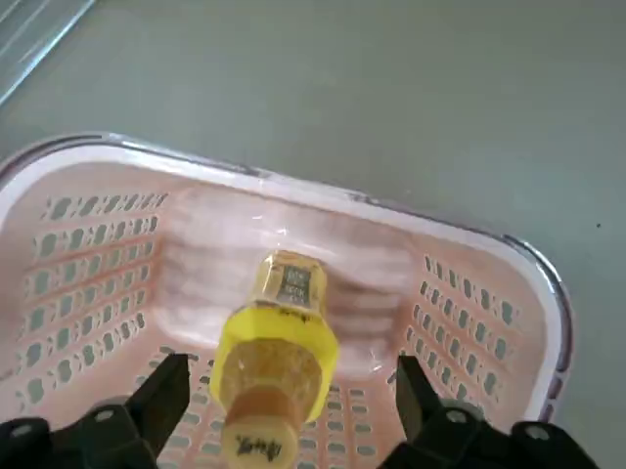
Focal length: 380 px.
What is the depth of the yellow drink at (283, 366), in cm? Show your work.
True size ≈ 5.8 cm
Opposite edges: (217, 347), (331, 380)
Apparent size = √((331 - 217)² + (380 - 347)²) = 119 px
Distance = focal length × true size / apparent size = 380 × 5.8 / 119 = 18.5 cm
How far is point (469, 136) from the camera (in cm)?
34.2
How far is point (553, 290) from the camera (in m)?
0.181
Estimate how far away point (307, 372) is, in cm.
17.2
